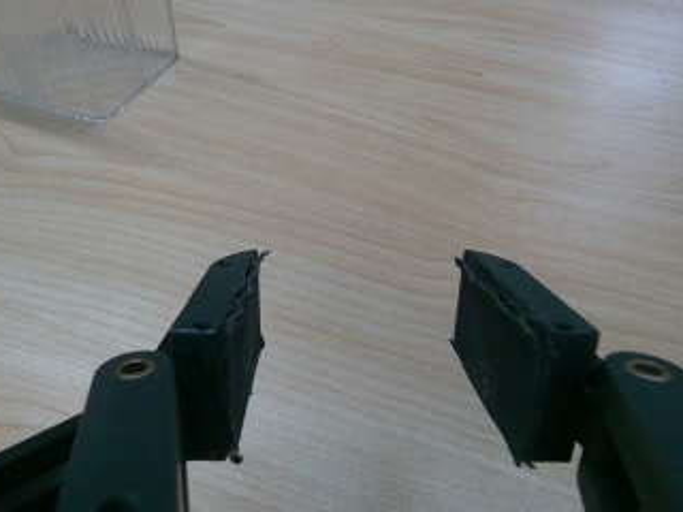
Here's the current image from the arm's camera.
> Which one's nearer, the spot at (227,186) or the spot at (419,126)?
The spot at (227,186)
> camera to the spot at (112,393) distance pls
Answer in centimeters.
Approx. 6.1 centimeters
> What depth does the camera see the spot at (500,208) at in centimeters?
Approx. 21.8 centimeters
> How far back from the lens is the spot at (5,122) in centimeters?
Approx. 23.7 centimeters
